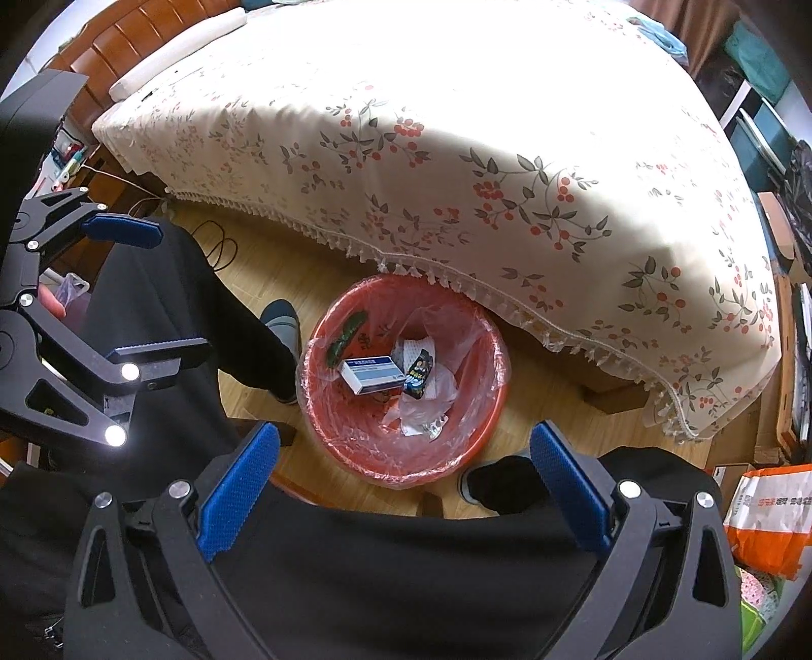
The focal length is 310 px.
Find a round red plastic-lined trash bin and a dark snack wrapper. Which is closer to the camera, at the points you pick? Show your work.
Round red plastic-lined trash bin: pixel (482, 432), depth ~ 40.7 cm
Dark snack wrapper: pixel (419, 372), depth ~ 60.0 cm
Compare the depths: 40.7 < 60.0
Closer to the camera: round red plastic-lined trash bin
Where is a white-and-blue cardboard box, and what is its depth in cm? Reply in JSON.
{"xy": [372, 373], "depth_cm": 57.0}
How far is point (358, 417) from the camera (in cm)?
60.7
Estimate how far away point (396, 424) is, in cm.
64.5
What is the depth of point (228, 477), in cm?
7.4
